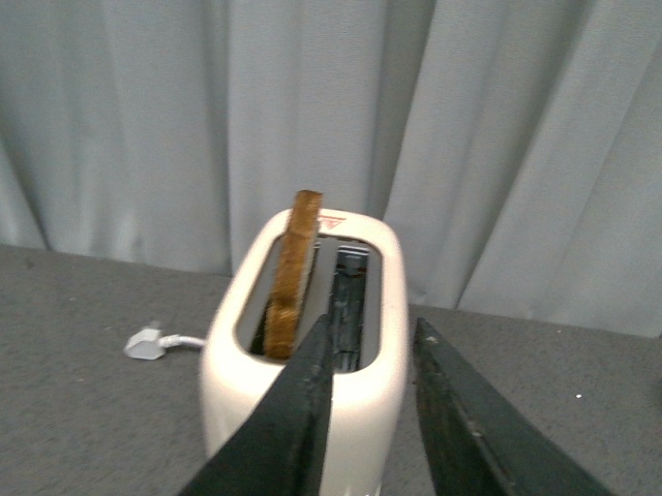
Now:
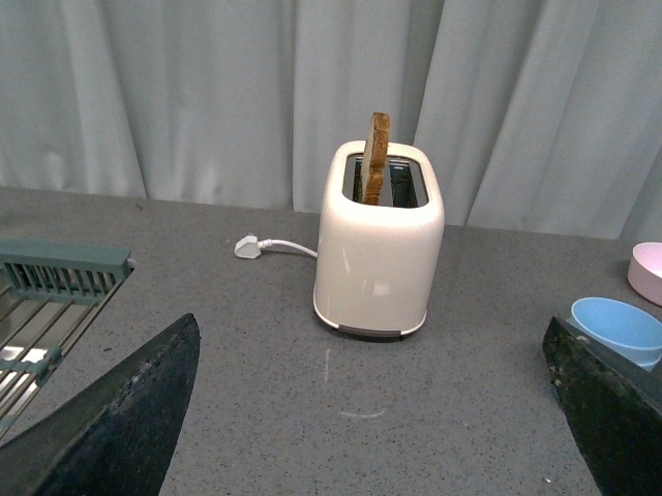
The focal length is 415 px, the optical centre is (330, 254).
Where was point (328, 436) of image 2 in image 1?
out of view
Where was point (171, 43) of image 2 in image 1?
[57, 53]
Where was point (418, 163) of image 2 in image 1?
[380, 255]
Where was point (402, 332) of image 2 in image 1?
out of view
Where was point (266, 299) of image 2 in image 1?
[148, 440]
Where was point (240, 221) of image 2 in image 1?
[156, 292]
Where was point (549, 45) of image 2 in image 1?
[586, 85]
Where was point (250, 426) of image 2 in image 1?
out of view
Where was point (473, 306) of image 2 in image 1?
hidden
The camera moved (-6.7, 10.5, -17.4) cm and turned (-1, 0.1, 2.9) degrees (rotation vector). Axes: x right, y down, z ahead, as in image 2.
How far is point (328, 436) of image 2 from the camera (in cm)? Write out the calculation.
In image 1: out of view, so can't triangulate
Depth by eye ~ 38.0 cm
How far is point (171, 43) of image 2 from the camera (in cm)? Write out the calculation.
In image 1: (57, 53)
Lens distortion: small
With the camera's turn undone = (57, 53) rotated by (1, -0.1, -2.9) degrees = (44, 58)
Disparity in x = 44 - 171 = -127 px
Pixels from centre = 44 - 330 = -286 px
Depth = (focal length * move right - pixels from centre * move ahead) / disparity = (415 * (-6.7) - (-286) * (-17.4)) / (-127) = (-2780.5 - 4976.4) / (-127) = -7756.9 / (-127) = 61.1 cm
